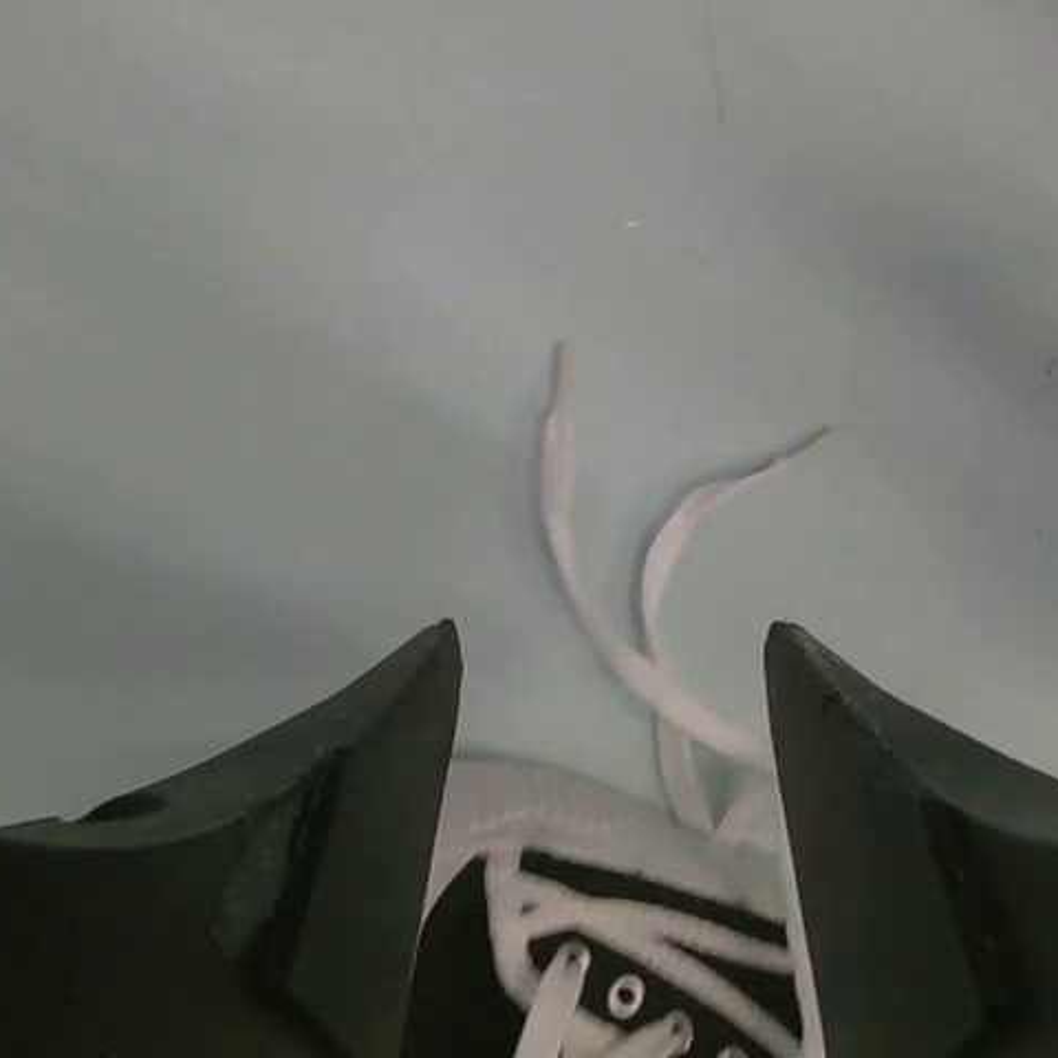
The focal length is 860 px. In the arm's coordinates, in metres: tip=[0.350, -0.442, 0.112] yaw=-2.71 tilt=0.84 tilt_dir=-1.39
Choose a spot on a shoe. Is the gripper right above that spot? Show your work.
Shoe: pixel (611, 973)
Where the gripper would land: (523, 576)
Gap right in the image ≈ 0.012 m
Gap up in the image ≈ -0.093 m
Image right, in the arm's axes = (cos(yaw), sin(yaw)) = (cos(-2.71), sin(-2.71)) = (-0.908, -0.418)
Image up, in the arm's axes = (-sin(yaw), cos(yaw)) = (0.418, -0.908)
Move = gap right × image right + gap up × image up = 0.012 × (-0.908, -0.418) + (-0.093) × (0.418, -0.908) = (-0.050, 0.079) m
New position = tip + move = (0.350, -0.442) + (-0.050, 0.079) = (0.300, -0.363) m
Distance to move = √((-0.050)² + 0.079²) = 0.093 m
Lined up (within 0.02 m)? 0.093 ≥ 0.02, so no
